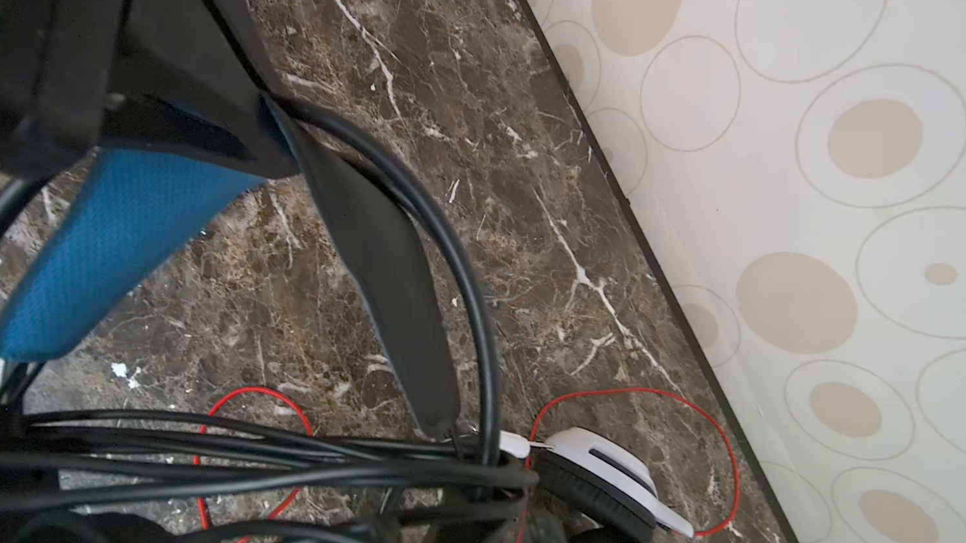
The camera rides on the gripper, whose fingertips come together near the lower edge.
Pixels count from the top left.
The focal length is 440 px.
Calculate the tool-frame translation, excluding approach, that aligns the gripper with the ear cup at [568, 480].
Move 7.9 cm right and 17.9 cm down.
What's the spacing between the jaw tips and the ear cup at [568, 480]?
About 25.8 cm straight-line.
